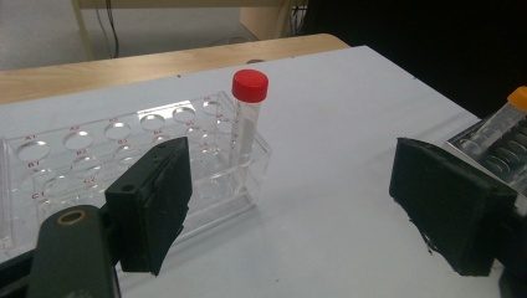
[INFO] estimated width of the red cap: 0.020 m
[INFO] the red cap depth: 0.156 m
